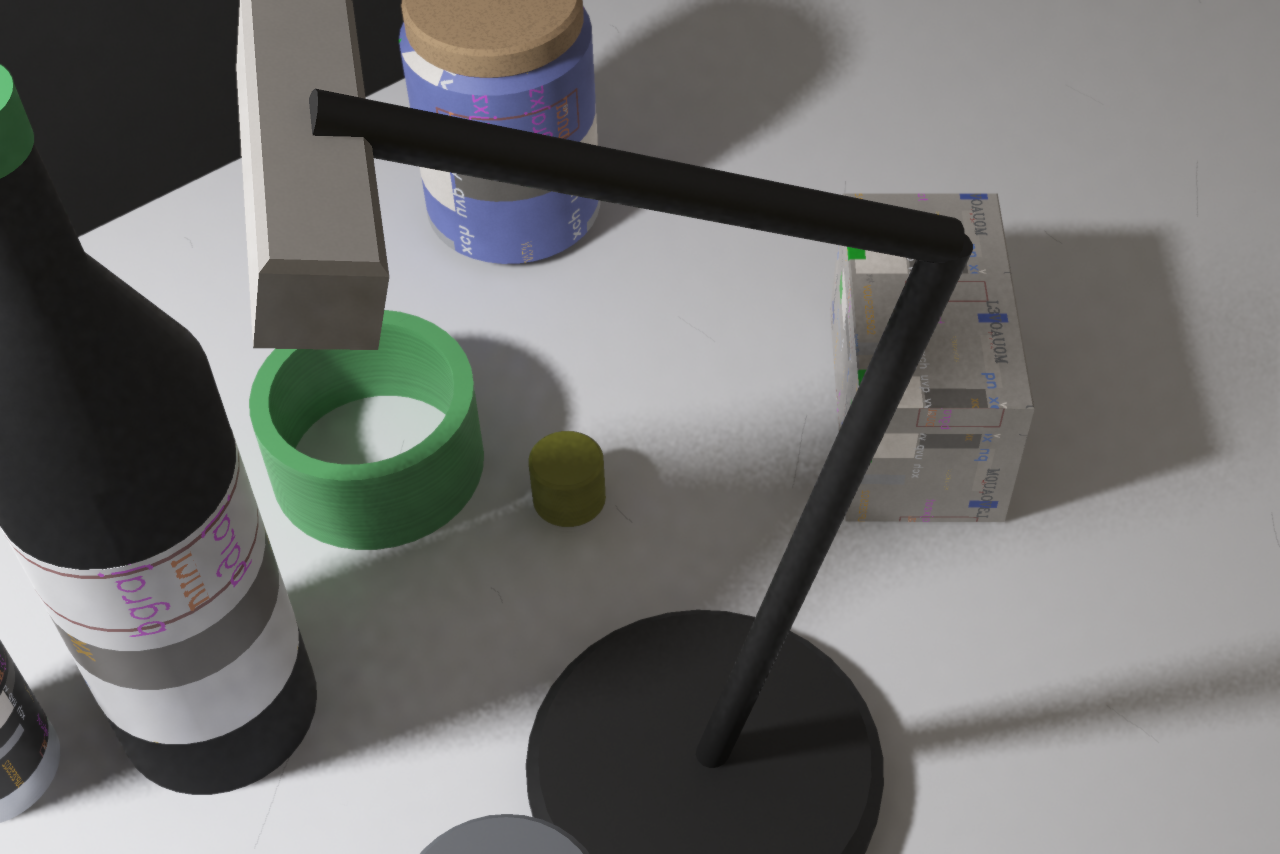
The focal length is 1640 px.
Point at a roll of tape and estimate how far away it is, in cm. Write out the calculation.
Pixel: (385, 487)
Endpoints: (266, 468), (475, 401)
Apparent size = sqrt((475 - 266)**2 + (468 - 401)**2) = 219 px
True size ~ 8.8 cm
Distance from the camera = focal length * true size / apparent size = 1640 * 8.8 / 219 = 65.9 cm
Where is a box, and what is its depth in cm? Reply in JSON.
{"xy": [954, 383], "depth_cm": 63.2}
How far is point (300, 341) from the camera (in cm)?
32.9
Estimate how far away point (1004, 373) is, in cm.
63.5
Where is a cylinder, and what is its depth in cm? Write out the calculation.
Pixel: (567, 478)
Endpoints: (564, 431), (569, 526)
Apparent size = sqrt((569 - 564)**2 + (526 - 431)**2) = 95 px
True size ~ 3.9 cm
Distance from the camera = focal length * true size / apparent size = 1640 * 3.9 / 95 = 67.3 cm
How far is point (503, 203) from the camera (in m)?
0.745
